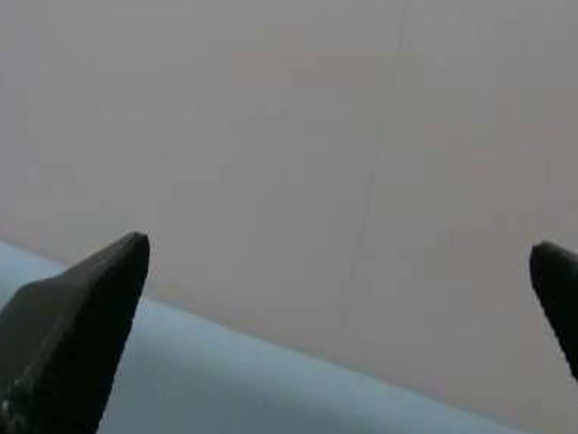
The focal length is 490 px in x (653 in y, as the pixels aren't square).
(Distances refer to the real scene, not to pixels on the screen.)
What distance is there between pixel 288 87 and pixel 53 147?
348 mm

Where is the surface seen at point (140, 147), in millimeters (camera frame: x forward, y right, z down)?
(719, -218, -76)

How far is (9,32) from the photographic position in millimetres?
715

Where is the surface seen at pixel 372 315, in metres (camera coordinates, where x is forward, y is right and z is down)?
(0.741, 0.128, 0.114)

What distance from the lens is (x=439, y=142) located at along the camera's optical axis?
0.719 m

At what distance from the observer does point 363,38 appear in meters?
0.715

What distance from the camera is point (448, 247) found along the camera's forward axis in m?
0.727

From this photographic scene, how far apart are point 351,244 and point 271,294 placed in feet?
0.437

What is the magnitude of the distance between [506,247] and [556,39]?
0.236 meters

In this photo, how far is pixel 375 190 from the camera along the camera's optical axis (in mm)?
728

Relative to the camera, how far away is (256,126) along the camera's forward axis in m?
0.723

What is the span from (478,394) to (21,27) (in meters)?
0.791

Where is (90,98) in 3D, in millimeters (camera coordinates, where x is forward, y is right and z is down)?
(716, -288, -129)

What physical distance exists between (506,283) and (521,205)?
9.0 centimetres

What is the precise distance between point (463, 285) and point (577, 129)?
236mm

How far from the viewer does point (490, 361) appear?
729 mm

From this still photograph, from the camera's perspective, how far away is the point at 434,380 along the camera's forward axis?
0.735 meters

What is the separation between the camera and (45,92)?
715 millimetres
